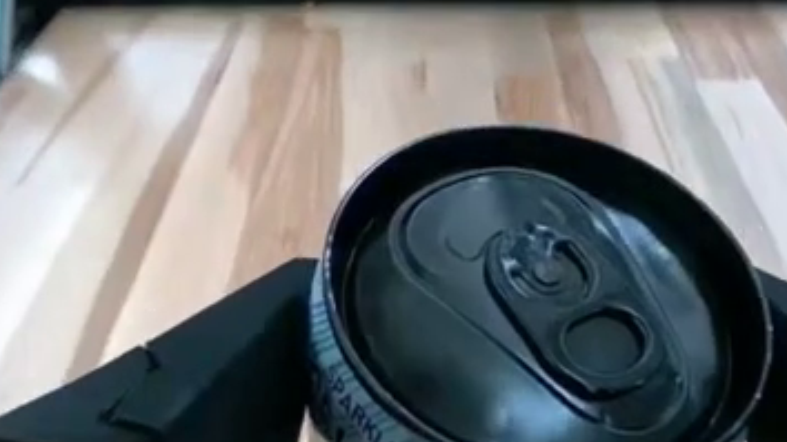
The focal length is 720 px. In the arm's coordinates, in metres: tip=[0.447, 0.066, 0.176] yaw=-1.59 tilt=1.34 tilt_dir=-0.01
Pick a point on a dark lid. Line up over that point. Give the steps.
Dark lid: at (528, 323)
Where the gripper would land: (520, 291)
Error right in the picture ≈ -0.002 m
Error up in the picture ≈ -0.019 m
Picture right, in the arm's axes = (cos(yaw), sin(yaw)) = (cos(-1.59), sin(-1.59)) = (-0.019, -1.000)
Picture up, in the arm's axes = (-sin(yaw), cos(yaw)) = (1.000, -0.019)
Move = error right × picture right + error up × picture up = -0.002 × (-0.019, -1.000) + (-0.019) × (1.000, -0.019) = (-0.019, 0.002) m
Goal = tip + move = (0.447, 0.066) + (-0.019, 0.002) = (0.428, 0.068) m
Distance to move = √((-0.019)² + 0.002²) = 0.019 m
Already lined up (within 0.02 m)? 0.019 < 0.02, so yes
